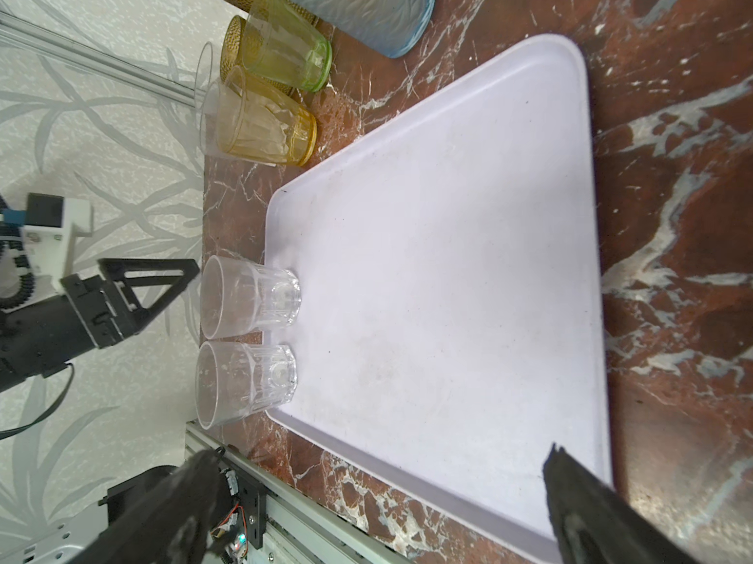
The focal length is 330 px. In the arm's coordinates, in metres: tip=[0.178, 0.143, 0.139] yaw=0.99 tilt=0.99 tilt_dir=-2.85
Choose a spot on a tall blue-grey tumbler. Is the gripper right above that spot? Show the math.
Tall blue-grey tumbler: pixel (380, 12)
Spot straight below the gripper: (553, 393)
Gap right in the image ≈ -0.093 m
Gap up in the image ≈ 0.253 m
Image right, in the arm's axes = (cos(yaw), sin(yaw)) = (cos(0.99), sin(0.99)) = (0.549, 0.836)
Image up, in the arm's axes = (-sin(yaw), cos(yaw)) = (-0.836, 0.549)
Move = gap right * image right + gap up * image up = -0.093 * (0.549, 0.836) + 0.253 * (-0.836, 0.549) = (-0.263, 0.061) m
Target = tip + move = (0.178, 0.143) + (-0.263, 0.061) = (-0.085, 0.204) m
Distance to move = sqrt((-0.263)^2 + 0.061^2) = 0.270 m
Lined up (within 0.02 m)? 0.270 >= 0.02, so no
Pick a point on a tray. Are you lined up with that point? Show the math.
Tray: pixel (433, 235)
Spot straight below the gripper: (553, 393)
Gap right in the image ≈ -0.081 m
Gap up in the image ≈ 0.095 m
Image right, in the arm's axes = (cos(yaw), sin(yaw)) = (cos(0.99), sin(0.99)) = (0.549, 0.836)
Image up, in the arm's axes = (-sin(yaw), cos(yaw)) = (-0.836, 0.549)
Move = gap right * image right + gap up * image up = -0.081 * (0.549, 0.836) + 0.095 * (-0.836, 0.549) = (-0.124, -0.016) m
Target = tip + move = (0.178, 0.143) + (-0.124, -0.016) = (0.054, 0.127) m
Distance to move = sqrt((-0.124)^2 + (-0.016)^2) = 0.125 m
Lined up (within 0.02 m)? 0.125 >= 0.02, so no
